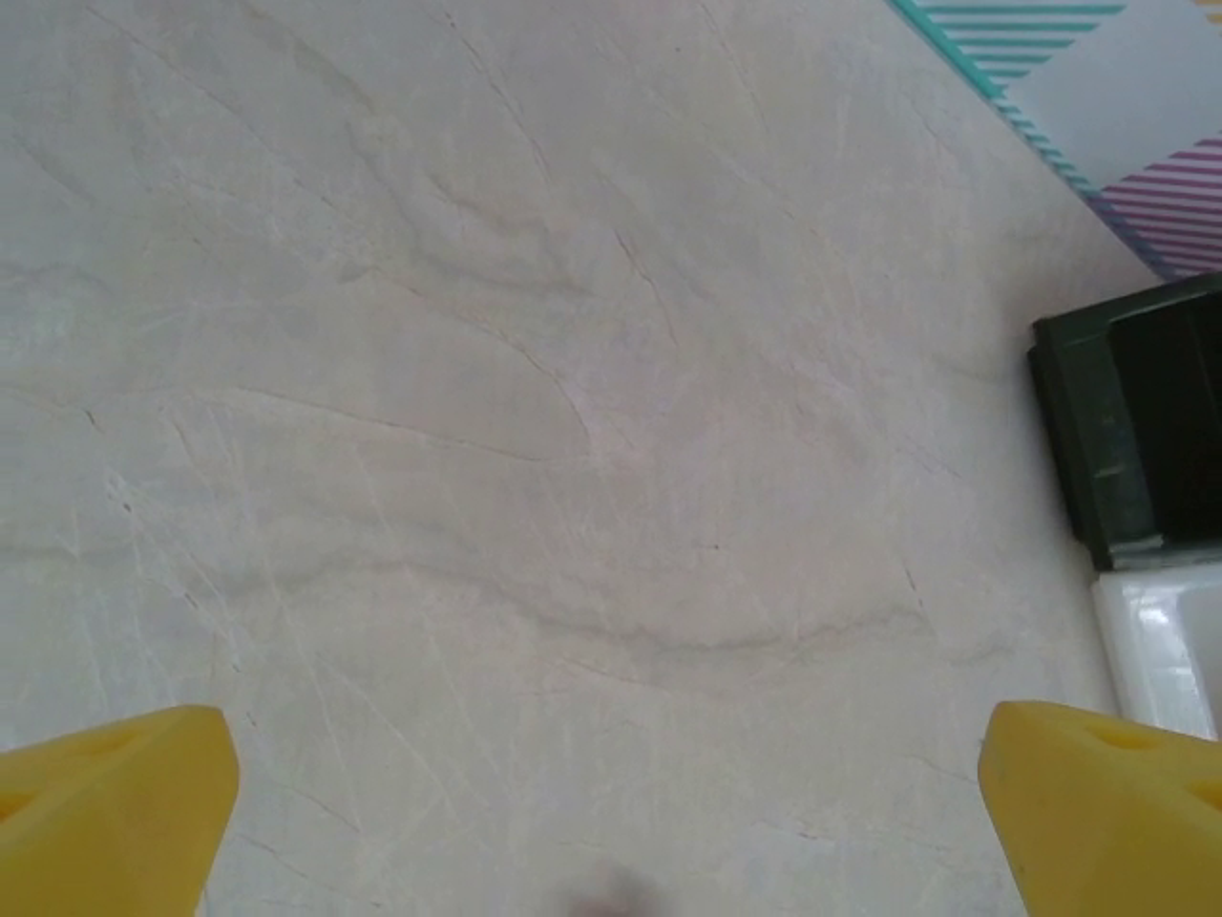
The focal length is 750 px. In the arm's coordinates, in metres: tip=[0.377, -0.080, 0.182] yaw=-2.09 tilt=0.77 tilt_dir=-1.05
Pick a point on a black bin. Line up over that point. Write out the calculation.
Black bin: pixel (1144, 409)
Where the gripper would land: (380, 662)
Error right in the picture ≈ 0.322 m
Error up in the picture ≈ 0.101 m
Picture right, in the arm's axes = (cos(yaw), sin(yaw)) = (cos(-2.09), sin(-2.09)) = (-0.496, -0.868)
Picture up, in the arm's axes = (-sin(yaw), cos(yaw)) = (0.868, -0.496)
Move = error right × picture right + error up × picture up = 0.322 × (-0.496, -0.868) + 0.101 × (0.868, -0.496) = (-0.072, -0.330) m
Target = tip + move = (0.377, -0.080) + (-0.072, -0.330) = (0.305, -0.410) m
Distance to move = √((-0.072)² + (-0.330)²) = 0.338 m
Already lined up (within 0.02 m)? 0.338 ≥ 0.02, so no
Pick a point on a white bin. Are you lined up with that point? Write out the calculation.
White bin: pixel (1165, 639)
Where the gripper would land: (380, 662)
Error right in the picture ≈ 0.316 m
Error up in the picture ≈ 0.000 m
Picture right, in the arm's axes = (cos(yaw), sin(yaw)) = (cos(-2.09), sin(-2.09)) = (-0.496, -0.868)
Picture up, in the arm's axes = (-sin(yaw), cos(yaw)) = (0.868, -0.496)
Move = error right × picture right + error up × picture up = 0.316 × (-0.496, -0.868) + 0.000 × (0.868, -0.496) = (-0.157, -0.274) m
Target = tip + move = (0.377, -0.080) + (-0.157, -0.274) = (0.220, -0.354) m
Distance to move = √((-0.157)² + (-0.274)²) = 0.316 m
Lined up (within 0.02 m)? 0.316 ≥ 0.02, so no
